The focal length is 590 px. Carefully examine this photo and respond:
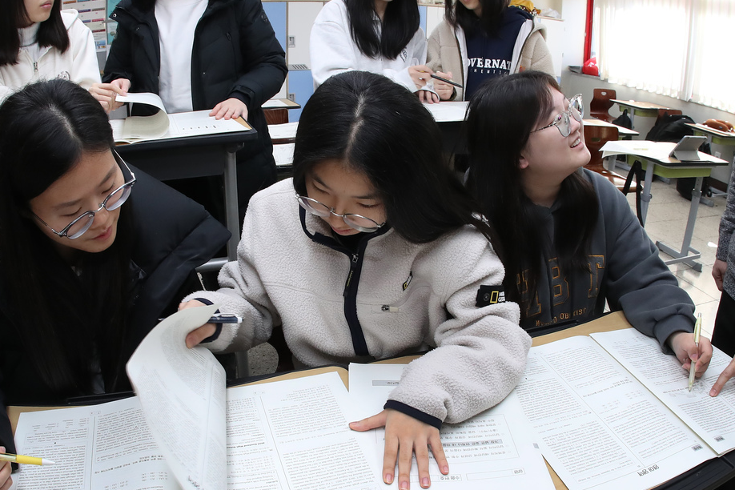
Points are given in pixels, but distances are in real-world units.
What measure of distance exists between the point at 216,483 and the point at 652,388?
0.82m

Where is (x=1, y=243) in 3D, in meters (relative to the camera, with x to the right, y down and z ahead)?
(-0.61, 0.00, 0.98)

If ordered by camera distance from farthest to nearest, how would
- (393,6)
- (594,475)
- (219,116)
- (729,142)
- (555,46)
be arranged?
1. (555,46)
2. (729,142)
3. (393,6)
4. (219,116)
5. (594,475)

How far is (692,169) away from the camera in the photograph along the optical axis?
3914mm

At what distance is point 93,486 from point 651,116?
7434 millimetres

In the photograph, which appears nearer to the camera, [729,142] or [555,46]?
[729,142]

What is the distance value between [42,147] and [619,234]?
1275mm

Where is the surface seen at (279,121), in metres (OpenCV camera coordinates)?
(-0.64, -0.90, 4.27)

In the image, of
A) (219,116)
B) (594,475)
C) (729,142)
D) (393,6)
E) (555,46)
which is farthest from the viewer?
(555,46)

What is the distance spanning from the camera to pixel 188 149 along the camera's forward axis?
7.36ft

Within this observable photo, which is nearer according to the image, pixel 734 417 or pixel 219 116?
pixel 734 417

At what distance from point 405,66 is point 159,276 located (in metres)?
1.88

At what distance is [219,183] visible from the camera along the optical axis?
102 inches

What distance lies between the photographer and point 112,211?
1.05 meters

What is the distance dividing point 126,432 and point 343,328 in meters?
0.45

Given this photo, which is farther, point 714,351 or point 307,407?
point 714,351

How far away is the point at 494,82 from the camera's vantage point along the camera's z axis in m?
1.42

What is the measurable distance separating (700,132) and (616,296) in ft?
17.1

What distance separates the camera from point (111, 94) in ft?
6.30

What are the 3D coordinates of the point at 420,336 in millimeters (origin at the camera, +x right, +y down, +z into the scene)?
(113, 195, 1240)

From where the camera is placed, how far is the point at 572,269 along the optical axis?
1454 mm

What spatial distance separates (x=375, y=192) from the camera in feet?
3.30

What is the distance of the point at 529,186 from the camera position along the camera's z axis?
148cm
